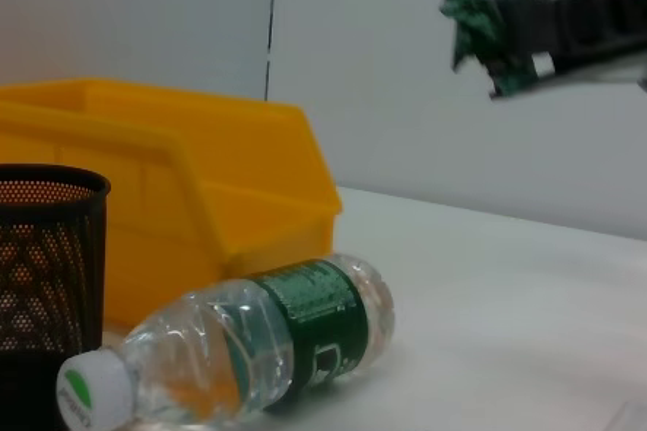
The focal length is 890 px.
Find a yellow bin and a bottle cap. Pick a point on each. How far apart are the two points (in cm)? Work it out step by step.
Yellow bin: at (224, 189), depth ≈ 59.3 cm
Bottle cap: at (94, 382), depth ≈ 35.7 cm
Gap in the image plane ≈ 7.1 cm
Depth gap = 59.3 - 35.7 = 23.6 cm
Distance = √(gap in the image plane² + depth gap²) = √(7.1² + 23.6²) = 24.6 cm
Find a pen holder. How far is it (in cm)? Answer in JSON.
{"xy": [15, 233], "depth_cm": 36.7}
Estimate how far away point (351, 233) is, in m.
0.72
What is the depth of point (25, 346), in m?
0.38
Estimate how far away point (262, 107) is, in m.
0.58
